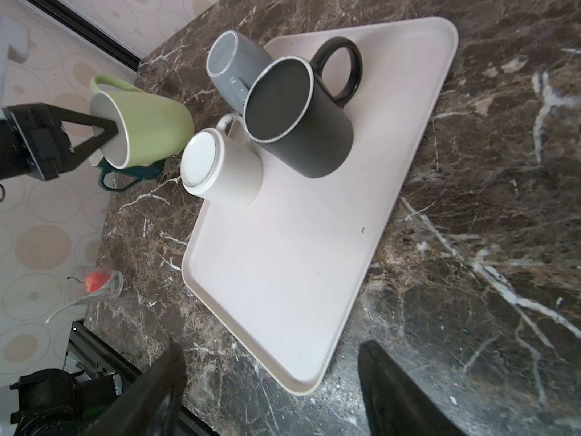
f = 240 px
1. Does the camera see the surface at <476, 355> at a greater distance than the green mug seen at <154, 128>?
no
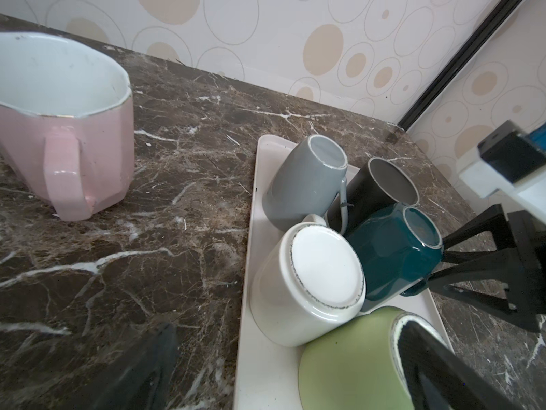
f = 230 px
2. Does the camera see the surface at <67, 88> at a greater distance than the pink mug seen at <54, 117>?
yes
